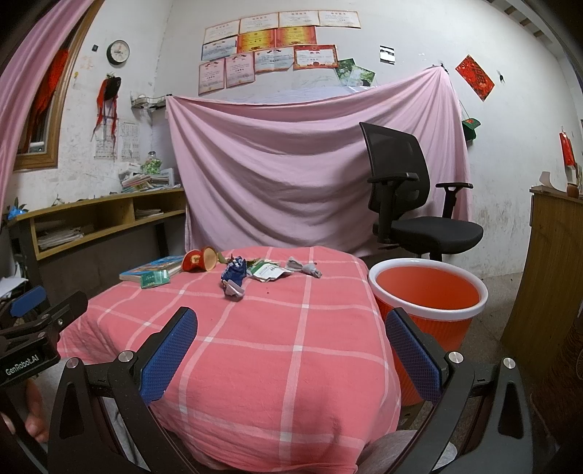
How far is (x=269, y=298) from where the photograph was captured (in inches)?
12.95

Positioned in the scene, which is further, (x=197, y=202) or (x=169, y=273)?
(x=197, y=202)

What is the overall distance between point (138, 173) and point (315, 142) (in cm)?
108.3

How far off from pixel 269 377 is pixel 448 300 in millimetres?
492

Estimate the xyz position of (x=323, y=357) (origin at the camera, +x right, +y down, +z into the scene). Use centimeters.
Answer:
(3.5, 11.4, 20.3)

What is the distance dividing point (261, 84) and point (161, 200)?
3.126 feet

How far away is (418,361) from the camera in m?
0.07

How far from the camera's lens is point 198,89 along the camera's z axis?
3.851ft

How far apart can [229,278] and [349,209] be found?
99.1cm

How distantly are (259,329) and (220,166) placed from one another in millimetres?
1165

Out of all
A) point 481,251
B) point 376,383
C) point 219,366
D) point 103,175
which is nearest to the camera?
point 376,383

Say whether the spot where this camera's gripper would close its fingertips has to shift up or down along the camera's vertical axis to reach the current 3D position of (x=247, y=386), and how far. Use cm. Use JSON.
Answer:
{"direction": "down", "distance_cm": 9.2}

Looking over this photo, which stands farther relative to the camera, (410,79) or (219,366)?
(410,79)

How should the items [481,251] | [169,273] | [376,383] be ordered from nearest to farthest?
[376,383] → [169,273] → [481,251]

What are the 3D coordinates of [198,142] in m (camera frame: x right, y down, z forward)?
(-0.547, -0.610, 1.177)

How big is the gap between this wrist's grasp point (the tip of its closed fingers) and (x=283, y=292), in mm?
227

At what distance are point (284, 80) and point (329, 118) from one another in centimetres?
39.0

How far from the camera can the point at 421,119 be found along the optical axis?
40.78 inches

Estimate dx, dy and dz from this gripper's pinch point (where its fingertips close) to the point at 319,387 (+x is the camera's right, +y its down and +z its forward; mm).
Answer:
(25, 89, 36)

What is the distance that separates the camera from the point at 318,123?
1130mm

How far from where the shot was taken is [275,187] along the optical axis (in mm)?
1206

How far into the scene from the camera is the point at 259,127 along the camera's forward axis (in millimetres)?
1151

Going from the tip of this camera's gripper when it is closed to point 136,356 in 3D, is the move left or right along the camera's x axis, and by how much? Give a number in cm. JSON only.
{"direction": "left", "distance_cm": 5.8}

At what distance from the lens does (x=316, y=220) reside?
1245mm

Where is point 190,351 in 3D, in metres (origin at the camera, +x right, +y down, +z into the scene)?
(-0.111, 0.121, 0.213)

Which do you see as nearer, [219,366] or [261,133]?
[219,366]

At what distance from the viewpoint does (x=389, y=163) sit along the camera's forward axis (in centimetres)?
92.9
